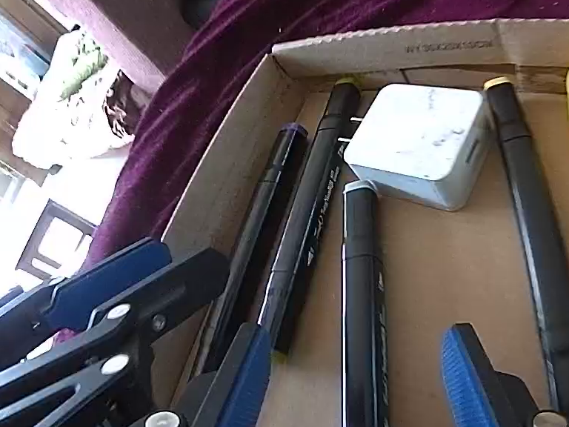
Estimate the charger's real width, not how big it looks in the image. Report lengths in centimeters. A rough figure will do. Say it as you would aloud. five centimetres
